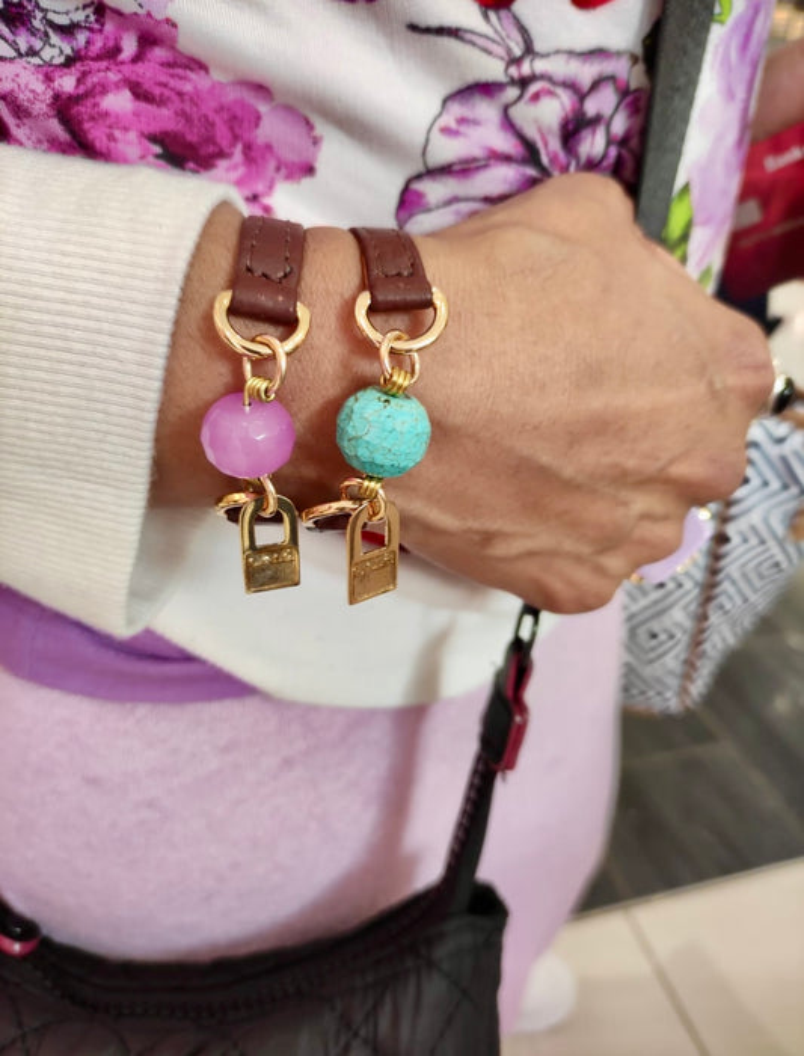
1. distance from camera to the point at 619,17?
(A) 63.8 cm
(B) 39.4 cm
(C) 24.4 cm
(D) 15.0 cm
C
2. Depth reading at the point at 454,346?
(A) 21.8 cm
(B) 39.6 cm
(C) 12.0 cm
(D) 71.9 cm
A
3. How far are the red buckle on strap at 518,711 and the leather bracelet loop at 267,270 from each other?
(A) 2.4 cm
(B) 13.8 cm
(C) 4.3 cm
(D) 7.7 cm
B
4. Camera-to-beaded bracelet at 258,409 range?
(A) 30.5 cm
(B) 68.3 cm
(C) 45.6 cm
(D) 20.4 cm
D
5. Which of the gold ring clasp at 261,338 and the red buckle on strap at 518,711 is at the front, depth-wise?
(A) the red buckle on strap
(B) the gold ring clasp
B
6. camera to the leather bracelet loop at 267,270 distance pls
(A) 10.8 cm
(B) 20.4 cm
B
